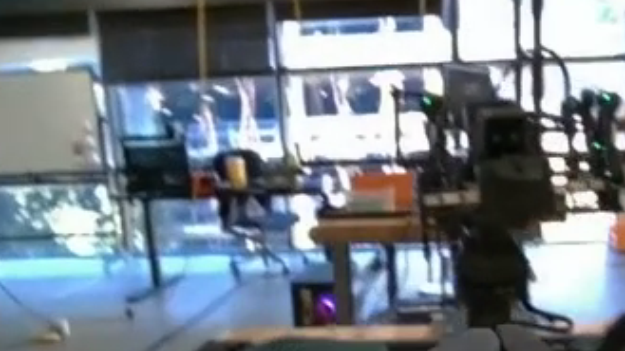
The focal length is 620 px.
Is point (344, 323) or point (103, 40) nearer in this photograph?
point (344, 323)

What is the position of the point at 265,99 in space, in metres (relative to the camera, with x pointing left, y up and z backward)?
(0.330, 0.564, -4.939)

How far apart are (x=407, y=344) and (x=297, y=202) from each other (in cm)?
401.0

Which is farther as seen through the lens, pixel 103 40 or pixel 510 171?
pixel 103 40

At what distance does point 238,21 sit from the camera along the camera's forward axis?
16.554 feet

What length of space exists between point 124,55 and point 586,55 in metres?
3.477

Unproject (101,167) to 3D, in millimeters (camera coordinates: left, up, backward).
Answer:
(1511, 34, -4942)

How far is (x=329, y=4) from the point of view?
492.9 cm

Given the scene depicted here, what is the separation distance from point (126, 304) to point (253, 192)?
1.166 metres

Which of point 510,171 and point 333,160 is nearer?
point 510,171

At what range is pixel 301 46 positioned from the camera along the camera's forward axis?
495.9 cm

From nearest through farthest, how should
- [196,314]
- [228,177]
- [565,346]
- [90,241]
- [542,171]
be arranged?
[542,171] < [565,346] < [196,314] < [228,177] < [90,241]

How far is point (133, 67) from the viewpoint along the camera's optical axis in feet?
16.897

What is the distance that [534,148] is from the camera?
57.3cm

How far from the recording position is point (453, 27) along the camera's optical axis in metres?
4.649

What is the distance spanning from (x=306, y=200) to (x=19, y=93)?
7.209 feet

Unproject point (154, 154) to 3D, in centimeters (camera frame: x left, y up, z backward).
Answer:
(106.5, 12.8, -463.1)

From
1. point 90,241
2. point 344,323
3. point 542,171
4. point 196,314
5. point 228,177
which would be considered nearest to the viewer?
point 542,171

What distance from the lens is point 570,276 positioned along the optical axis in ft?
12.263

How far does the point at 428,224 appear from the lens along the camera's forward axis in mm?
570

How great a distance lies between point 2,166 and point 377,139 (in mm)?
2746

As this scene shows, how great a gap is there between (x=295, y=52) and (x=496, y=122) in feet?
14.712

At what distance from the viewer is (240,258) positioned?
16.111 feet
